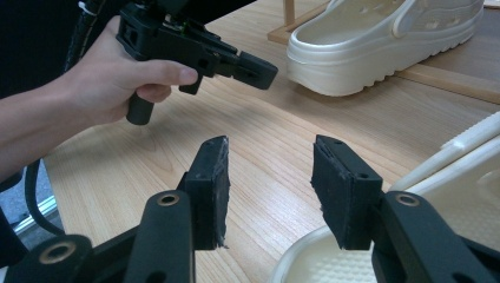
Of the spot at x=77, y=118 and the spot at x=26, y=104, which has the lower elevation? the spot at x=77, y=118
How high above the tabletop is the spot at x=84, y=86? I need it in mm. roughly 85 mm
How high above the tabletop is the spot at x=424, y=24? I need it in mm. roughly 50 mm
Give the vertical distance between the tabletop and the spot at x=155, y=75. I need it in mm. roughly 85 mm
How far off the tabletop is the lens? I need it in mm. roughly 178 mm
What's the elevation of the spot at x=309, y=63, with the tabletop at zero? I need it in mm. roughly 48 mm
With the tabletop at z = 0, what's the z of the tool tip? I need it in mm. roughly 94 mm
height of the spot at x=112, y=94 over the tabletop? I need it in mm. roughly 74 mm
